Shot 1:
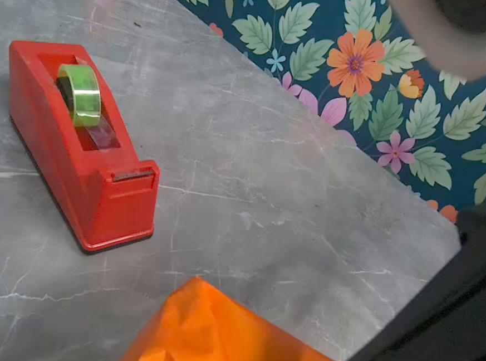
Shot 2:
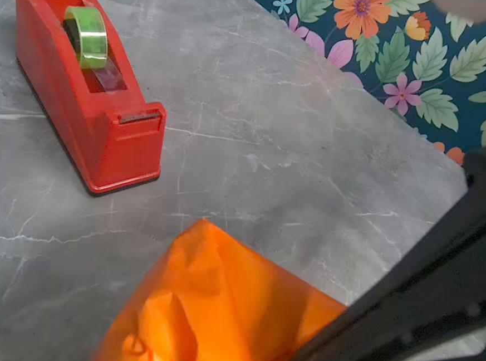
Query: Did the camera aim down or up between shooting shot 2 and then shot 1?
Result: Up
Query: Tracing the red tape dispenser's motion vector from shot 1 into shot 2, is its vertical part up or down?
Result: Up
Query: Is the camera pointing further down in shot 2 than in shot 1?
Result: Yes
